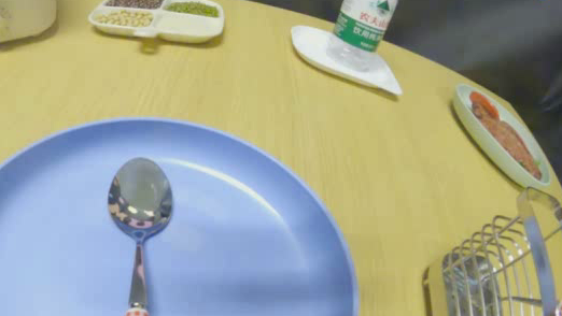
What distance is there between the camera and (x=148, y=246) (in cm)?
16.9

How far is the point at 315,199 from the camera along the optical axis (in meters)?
0.20

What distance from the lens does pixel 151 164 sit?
0.20m

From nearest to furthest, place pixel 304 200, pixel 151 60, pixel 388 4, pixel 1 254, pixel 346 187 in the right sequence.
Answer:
1. pixel 1 254
2. pixel 304 200
3. pixel 346 187
4. pixel 151 60
5. pixel 388 4

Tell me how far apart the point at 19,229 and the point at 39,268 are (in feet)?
0.10

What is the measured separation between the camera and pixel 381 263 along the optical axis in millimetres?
225

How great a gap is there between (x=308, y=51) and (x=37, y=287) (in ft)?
1.36

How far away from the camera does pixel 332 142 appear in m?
0.30

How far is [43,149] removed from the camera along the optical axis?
0.17 metres

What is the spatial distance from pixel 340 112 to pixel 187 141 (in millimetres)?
182

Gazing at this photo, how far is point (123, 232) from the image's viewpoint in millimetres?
168

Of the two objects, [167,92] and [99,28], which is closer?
[167,92]

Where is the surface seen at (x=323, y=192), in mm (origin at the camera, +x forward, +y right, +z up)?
(254, 31, -27)

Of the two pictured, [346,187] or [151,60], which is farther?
[151,60]

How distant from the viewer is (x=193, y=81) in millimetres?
313

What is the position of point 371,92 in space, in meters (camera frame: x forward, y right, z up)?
(0.414, 0.115, 0.090)

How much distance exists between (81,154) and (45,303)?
0.345ft

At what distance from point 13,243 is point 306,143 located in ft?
0.75

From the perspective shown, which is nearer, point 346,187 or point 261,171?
point 261,171

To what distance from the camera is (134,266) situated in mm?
154

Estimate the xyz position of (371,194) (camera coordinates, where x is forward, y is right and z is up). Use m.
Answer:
(0.273, 0.074, -0.029)

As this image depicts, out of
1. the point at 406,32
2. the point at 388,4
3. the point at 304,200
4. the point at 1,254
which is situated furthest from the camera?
the point at 406,32

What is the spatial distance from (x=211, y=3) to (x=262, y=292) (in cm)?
44.6
